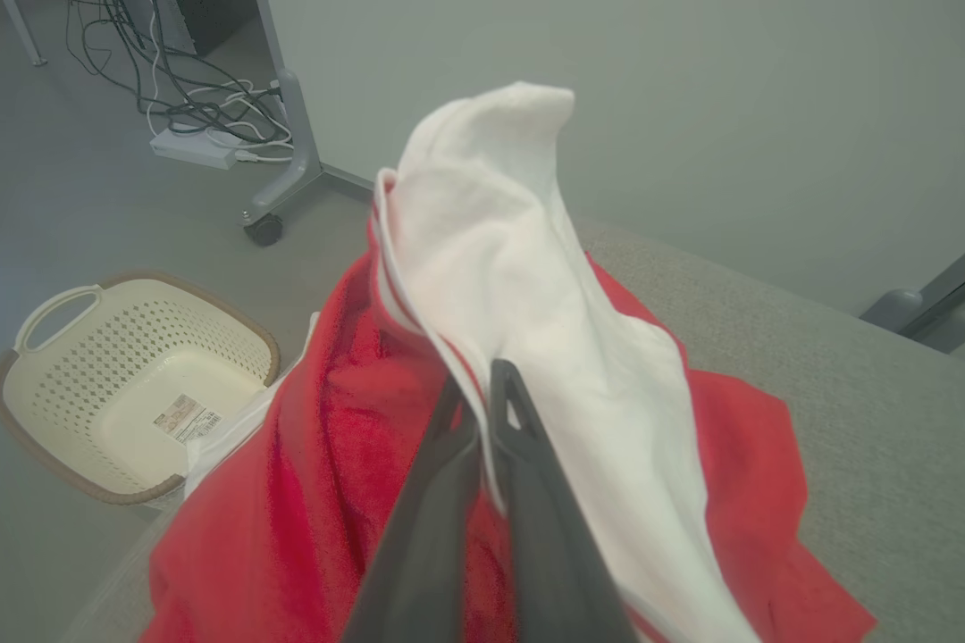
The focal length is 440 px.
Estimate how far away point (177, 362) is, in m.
0.64
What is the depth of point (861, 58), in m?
0.39
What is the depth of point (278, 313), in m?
0.74
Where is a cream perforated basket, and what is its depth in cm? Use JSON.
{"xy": [160, 360], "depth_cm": 63.6}
